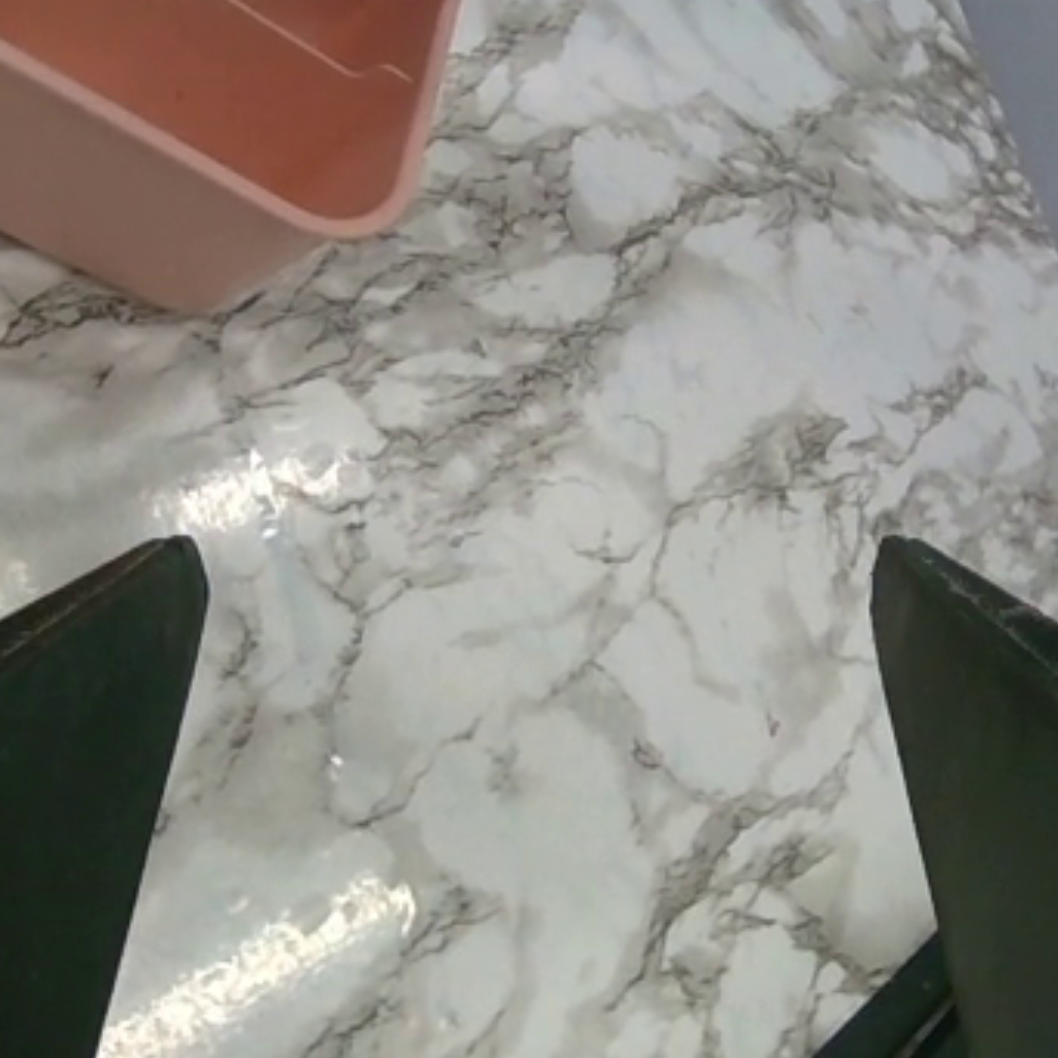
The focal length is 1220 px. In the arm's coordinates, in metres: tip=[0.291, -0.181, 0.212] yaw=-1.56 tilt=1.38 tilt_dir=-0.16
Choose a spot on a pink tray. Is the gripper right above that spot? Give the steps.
Pink tray: at (150, 51)
Going straight down, the gripper lands at: (18, 764)
Error right in the picture ≈ -0.012 m (as if seen from straight overhead; perspective puts the point's pixel right of the landing spot)
Error up in the picture ≈ 0.183 m
Picture right, in the arm's axes = (cos(yaw), sin(yaw)) = (cos(-1.56), sin(-1.56)) = (0.011, -1.000)
Picture up, in the arm's axes = (-sin(yaw), cos(yaw)) = (1.000, 0.011)
Move = error right * picture right + error up * picture up = -0.012 * (0.011, -1.000) + 0.183 * (1.000, 0.011) = (0.183, 0.014) m
Goal = tip + move = (0.291, -0.181) + (0.183, 0.014) = (0.474, -0.167) m
Length of the move = sqrt(0.183^2 + 0.014^2) = 0.184 m
Lined up (within 0.02 m)? 0.184 >= 0.02, so no
